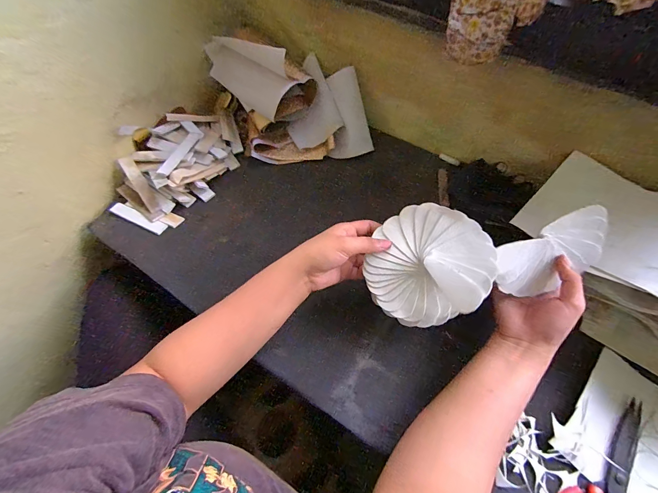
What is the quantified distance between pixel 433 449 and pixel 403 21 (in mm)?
544

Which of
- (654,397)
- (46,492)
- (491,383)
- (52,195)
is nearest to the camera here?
(46,492)

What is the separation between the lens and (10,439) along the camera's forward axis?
189 mm

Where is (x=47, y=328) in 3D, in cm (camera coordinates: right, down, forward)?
(-46.9, 13.7, 52.5)

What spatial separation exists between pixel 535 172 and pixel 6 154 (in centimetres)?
72.3

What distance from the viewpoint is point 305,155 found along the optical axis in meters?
0.560

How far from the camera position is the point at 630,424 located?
36.6 cm

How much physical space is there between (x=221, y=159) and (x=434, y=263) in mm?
407

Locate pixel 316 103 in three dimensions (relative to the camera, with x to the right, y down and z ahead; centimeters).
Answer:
(-2.1, -24.9, 54.9)

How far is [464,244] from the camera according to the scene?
341 millimetres

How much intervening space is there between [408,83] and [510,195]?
240 millimetres

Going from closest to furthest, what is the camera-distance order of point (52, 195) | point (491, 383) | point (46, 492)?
point (46, 492) < point (491, 383) < point (52, 195)

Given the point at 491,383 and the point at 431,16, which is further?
the point at 431,16

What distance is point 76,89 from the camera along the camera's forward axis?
419mm

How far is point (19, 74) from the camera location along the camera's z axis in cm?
36.3

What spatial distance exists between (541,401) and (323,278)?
29.7cm

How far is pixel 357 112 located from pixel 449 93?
150mm

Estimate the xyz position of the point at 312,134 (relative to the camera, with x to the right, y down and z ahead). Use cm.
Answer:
(-3.0, -20.0, 56.4)

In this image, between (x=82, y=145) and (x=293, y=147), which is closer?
(x=82, y=145)

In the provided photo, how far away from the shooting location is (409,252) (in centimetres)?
36.7

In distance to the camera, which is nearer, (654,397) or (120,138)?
(654,397)

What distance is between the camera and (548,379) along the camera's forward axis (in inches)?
15.30

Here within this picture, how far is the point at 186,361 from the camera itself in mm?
337
